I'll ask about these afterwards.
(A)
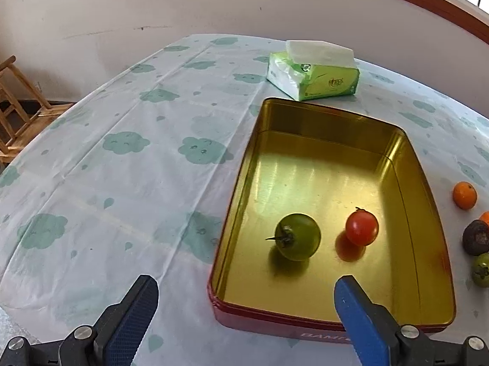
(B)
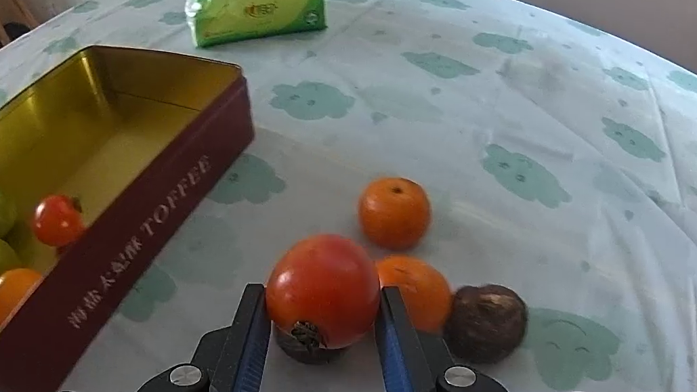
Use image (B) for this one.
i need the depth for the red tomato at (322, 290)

10.3 centimetres

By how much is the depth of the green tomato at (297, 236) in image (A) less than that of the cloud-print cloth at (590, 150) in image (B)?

8.2 centimetres

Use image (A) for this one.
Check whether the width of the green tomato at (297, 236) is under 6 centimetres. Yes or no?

yes

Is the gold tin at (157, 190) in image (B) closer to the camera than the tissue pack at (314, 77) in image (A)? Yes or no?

yes

